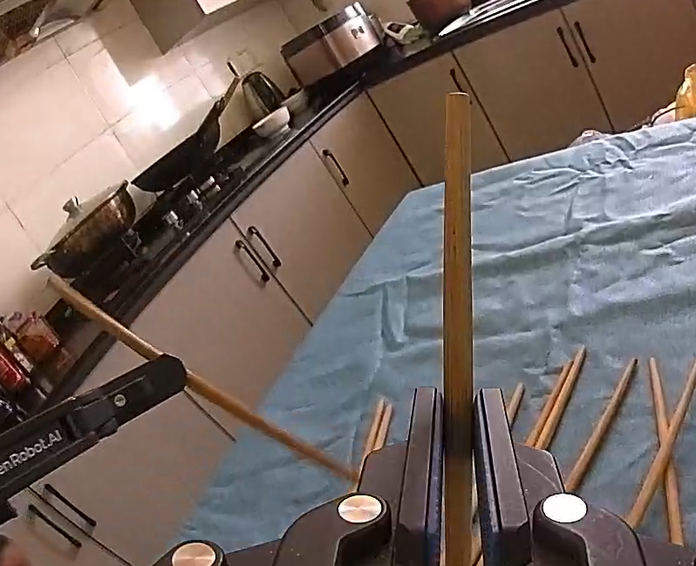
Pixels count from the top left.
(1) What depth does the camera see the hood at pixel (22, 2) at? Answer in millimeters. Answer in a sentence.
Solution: The camera sees the hood at pixel (22, 2) at a depth of 1046 mm.
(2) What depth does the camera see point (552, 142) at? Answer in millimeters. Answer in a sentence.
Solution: The camera sees point (552, 142) at a depth of 1551 mm.
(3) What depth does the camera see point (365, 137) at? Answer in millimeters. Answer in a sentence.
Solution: The camera sees point (365, 137) at a depth of 1728 mm.
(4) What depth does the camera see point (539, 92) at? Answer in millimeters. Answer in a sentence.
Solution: The camera sees point (539, 92) at a depth of 1461 mm.
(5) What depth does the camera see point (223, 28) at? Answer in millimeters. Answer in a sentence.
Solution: The camera sees point (223, 28) at a depth of 2029 mm.
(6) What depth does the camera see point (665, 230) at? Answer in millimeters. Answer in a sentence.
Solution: The camera sees point (665, 230) at a depth of 394 mm.
